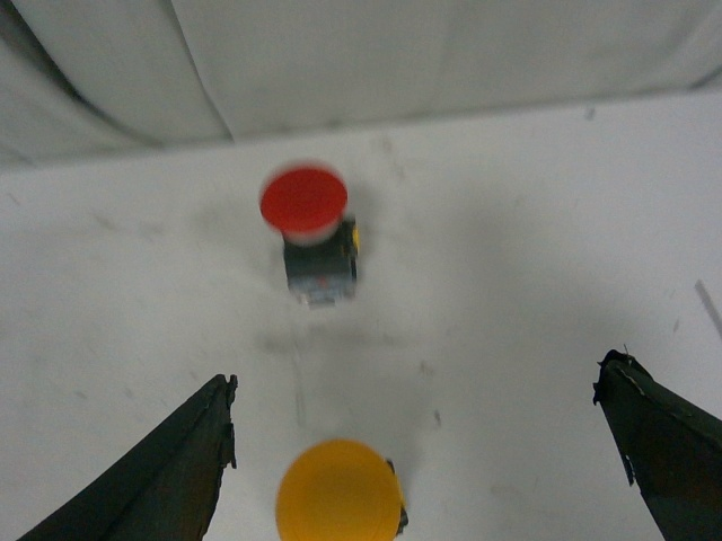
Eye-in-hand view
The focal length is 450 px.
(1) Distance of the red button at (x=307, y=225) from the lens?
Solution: Around 17.6cm
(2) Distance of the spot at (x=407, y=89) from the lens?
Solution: Around 27.6cm
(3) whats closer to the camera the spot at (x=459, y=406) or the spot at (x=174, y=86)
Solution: The spot at (x=459, y=406)
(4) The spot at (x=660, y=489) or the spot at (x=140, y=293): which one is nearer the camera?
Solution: The spot at (x=660, y=489)
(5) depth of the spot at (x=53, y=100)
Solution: Around 25.0cm
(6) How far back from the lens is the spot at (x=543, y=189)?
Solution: Around 26.8cm
